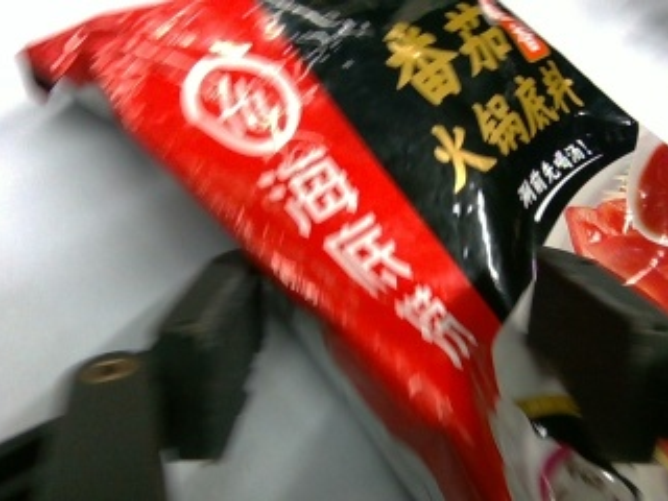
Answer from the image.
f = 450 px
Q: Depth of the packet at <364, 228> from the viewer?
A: 0.100 m
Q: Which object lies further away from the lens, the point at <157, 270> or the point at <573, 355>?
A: The point at <157, 270>
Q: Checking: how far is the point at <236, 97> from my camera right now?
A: 0.104 m
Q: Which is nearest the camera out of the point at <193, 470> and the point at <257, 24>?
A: The point at <193, 470>
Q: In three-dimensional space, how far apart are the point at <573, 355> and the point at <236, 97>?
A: 0.087 m
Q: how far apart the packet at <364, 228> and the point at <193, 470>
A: 0.058 m
